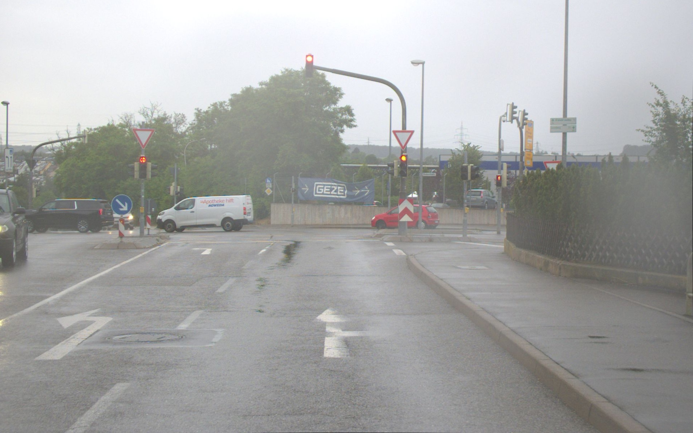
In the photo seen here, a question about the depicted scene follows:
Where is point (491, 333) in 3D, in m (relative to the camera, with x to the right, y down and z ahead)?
(1.55, 1.27, 13.08)

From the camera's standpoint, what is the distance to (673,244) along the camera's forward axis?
57.2 feet

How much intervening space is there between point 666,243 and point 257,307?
6029mm

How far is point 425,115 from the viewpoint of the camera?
4174 cm

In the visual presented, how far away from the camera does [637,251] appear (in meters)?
18.2

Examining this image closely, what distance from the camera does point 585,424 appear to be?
26.7 feet

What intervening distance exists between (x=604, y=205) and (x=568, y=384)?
10395 millimetres

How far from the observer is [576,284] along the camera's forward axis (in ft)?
60.2

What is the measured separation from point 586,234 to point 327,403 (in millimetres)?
11208

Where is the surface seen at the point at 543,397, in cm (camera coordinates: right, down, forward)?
(149, 138, 926)

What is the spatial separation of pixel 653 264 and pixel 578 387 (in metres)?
9.14

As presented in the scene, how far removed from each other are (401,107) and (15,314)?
89.9ft

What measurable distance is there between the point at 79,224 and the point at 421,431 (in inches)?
1127

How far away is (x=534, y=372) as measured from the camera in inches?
406

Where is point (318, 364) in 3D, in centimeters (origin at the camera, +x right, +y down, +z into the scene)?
(-22, 135, 1101)

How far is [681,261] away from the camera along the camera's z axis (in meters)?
17.1

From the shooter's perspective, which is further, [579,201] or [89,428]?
[579,201]

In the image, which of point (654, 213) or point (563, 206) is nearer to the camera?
point (654, 213)

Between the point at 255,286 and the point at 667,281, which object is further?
the point at 255,286

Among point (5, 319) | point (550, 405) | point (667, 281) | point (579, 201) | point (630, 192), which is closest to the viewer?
point (550, 405)

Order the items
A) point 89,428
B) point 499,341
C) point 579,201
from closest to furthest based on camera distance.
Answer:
point 89,428 → point 499,341 → point 579,201

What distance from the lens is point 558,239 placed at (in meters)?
20.9

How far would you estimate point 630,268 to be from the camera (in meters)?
18.5
